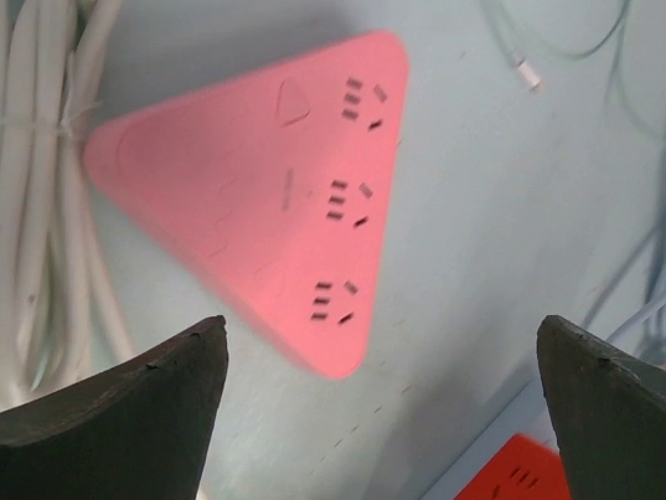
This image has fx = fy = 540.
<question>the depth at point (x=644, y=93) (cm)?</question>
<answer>Around 35.2 centimeters.</answer>
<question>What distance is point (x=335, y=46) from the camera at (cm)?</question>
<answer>Around 21.6 centimeters.</answer>
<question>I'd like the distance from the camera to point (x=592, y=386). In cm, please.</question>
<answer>Around 10.5 centimeters.</answer>
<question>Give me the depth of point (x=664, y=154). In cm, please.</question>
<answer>Around 36.8 centimeters.</answer>
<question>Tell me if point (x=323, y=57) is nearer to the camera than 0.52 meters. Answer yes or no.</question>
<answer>Yes.</answer>
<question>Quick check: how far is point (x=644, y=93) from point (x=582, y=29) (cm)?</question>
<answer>Around 7.4 centimeters.</answer>
